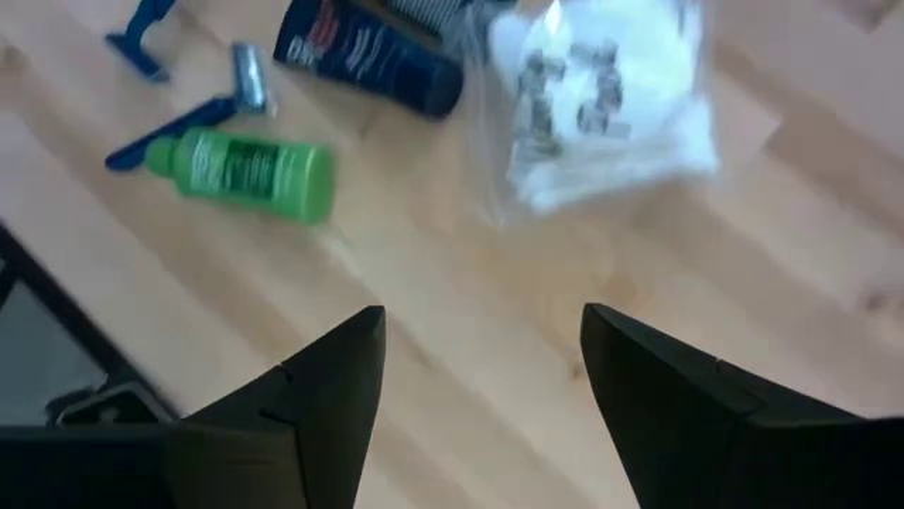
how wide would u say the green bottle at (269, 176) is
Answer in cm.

Approx. 3.2 cm

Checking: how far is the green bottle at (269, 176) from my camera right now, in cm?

Approx. 21.5 cm

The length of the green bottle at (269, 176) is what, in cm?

Approx. 10.1 cm

